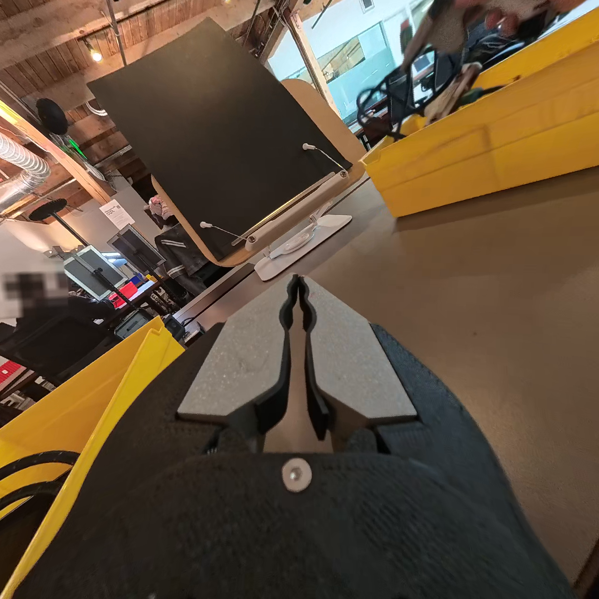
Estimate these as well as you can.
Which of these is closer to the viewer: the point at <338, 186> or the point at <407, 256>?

point at <407, 256>

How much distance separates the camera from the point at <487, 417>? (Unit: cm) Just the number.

13.4

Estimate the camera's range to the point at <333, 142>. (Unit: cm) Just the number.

44.8

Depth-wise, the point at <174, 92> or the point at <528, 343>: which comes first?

point at <528, 343>

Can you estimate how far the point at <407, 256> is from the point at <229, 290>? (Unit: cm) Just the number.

42.9

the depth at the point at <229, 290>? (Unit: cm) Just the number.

60.5

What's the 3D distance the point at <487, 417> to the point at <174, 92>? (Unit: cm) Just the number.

65.7

